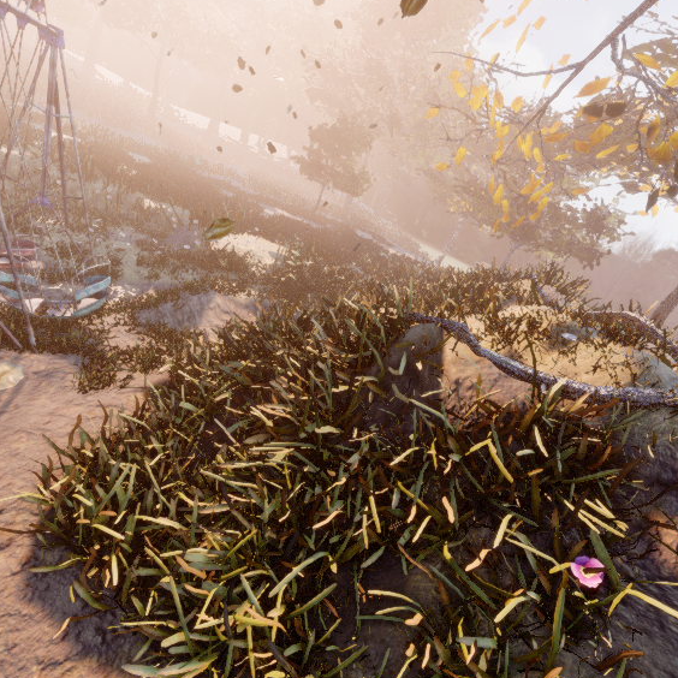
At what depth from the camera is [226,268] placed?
16.7m

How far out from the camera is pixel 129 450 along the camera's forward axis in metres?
6.31

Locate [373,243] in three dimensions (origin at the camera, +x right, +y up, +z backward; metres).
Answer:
(3.29, 9.07, -36.91)

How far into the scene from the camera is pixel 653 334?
35.4 feet

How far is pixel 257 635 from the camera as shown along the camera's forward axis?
13.2 feet

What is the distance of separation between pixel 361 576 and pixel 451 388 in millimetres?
2769

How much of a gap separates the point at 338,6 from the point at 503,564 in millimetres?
83800

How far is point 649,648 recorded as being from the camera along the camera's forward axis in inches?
140

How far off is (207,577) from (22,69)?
59875 millimetres

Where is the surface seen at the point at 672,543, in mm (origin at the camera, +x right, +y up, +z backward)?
(4142, -2549, -4675)

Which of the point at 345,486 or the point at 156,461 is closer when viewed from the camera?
the point at 345,486

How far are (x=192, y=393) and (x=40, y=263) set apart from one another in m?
8.36

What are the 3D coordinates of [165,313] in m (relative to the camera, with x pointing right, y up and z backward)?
(-5.35, 0.78, -11.94)

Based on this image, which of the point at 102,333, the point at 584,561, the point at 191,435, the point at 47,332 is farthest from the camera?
the point at 102,333

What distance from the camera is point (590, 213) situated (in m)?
34.0

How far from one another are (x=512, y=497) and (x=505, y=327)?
429 centimetres

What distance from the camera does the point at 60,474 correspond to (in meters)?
6.11

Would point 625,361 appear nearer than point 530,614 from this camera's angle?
No

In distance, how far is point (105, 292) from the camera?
395 inches

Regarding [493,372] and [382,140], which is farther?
[382,140]

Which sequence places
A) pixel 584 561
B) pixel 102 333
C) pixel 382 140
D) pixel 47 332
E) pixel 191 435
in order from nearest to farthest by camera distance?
pixel 584 561 → pixel 191 435 → pixel 47 332 → pixel 102 333 → pixel 382 140

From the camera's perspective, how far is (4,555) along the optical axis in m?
4.87

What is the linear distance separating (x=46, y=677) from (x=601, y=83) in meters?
18.2
